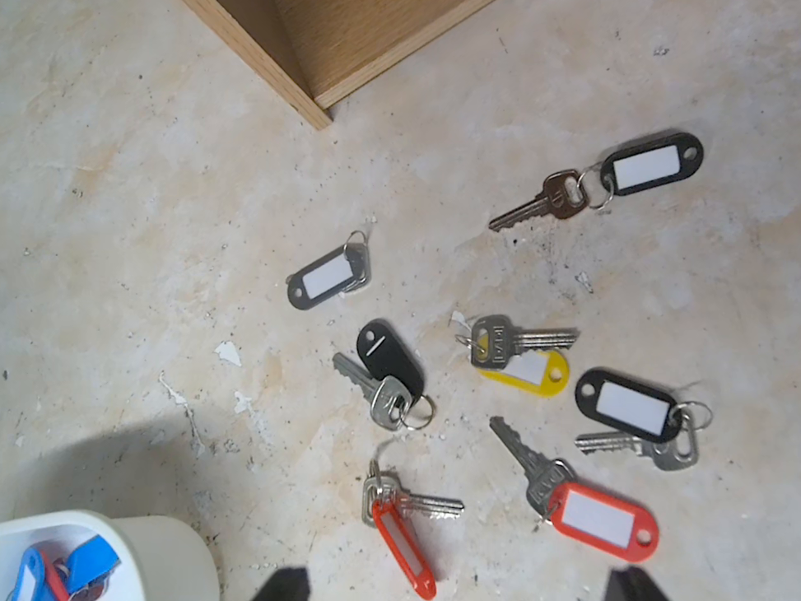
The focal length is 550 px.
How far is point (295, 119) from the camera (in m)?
0.350
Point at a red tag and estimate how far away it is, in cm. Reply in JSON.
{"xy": [610, 524], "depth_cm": 24.8}
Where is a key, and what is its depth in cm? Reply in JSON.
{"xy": [500, 338], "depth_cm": 28.2}
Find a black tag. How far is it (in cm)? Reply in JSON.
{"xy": [385, 355], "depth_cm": 29.7}
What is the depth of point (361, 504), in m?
0.285
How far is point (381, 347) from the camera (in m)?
0.299
